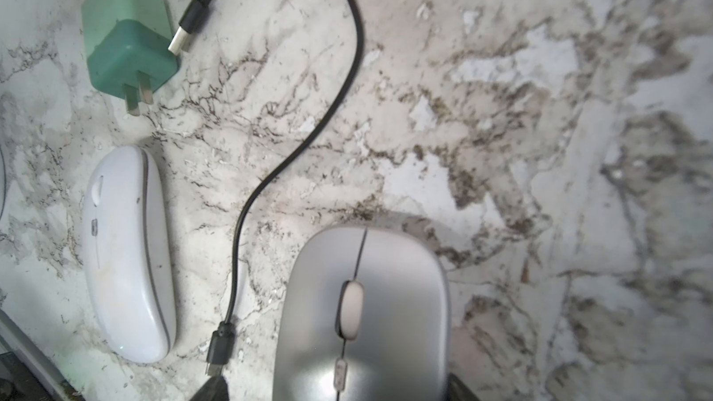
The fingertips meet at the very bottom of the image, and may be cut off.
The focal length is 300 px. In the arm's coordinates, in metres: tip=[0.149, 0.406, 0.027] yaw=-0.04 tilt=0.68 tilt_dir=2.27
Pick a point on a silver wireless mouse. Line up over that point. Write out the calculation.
Silver wireless mouse: at (360, 330)
Spot straight below the gripper: (326, 395)
Offset right in the image ≈ 0.012 m
Offset up in the image ≈ 0.022 m
Image right, in the arm's axes = (cos(yaw), sin(yaw)) = (cos(-0.04), sin(-0.04)) = (0.999, -0.040)
Image up, in the arm's axes = (-sin(yaw), cos(yaw)) = (0.040, 0.999)
Move = offset right * image right + offset up * image up = 0.012 * (0.999, -0.040) + 0.022 * (0.040, 0.999) = (0.013, 0.021) m
Target = tip + move = (0.149, 0.406) + (0.013, 0.021) = (0.162, 0.427) m
Distance to move = sqrt(0.013^2 + 0.021^2) = 0.025 m
Lined up before the move (within 0.02 m)? 0.025 >= 0.02, so no
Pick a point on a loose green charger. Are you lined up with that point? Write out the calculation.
Loose green charger: at (127, 50)
Spot straight below the gripper: (326, 395)
Offset right in the image ≈ -0.104 m
Offset up in the image ≈ 0.127 m
Image right, in the arm's axes = (cos(yaw), sin(yaw)) = (cos(-0.04), sin(-0.04)) = (0.999, -0.040)
Image up, in the arm's axes = (-sin(yaw), cos(yaw)) = (0.040, 0.999)
Move = offset right * image right + offset up * image up = -0.104 * (0.999, -0.040) + 0.127 * (0.040, 0.999) = (-0.099, 0.131) m
Target = tip + move = (0.149, 0.406) + (-0.099, 0.131) = (0.050, 0.537) m
Distance to move = sqrt((-0.099)^2 + 0.131^2) = 0.164 m
Lined up (within 0.02 m)? 0.164 >= 0.02, so no
